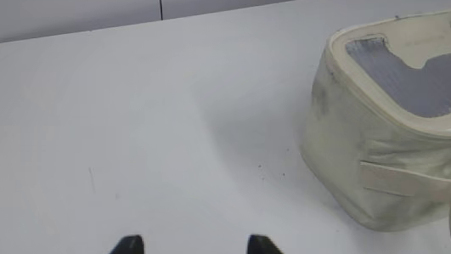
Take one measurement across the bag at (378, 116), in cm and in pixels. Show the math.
Actual size: about 19.5 cm
Edge pixels: (378, 23), (378, 229)
Size in pixels = 229 - 23 = 206 px
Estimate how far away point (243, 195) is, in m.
0.447
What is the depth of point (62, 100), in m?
0.578
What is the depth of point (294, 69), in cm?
60.1
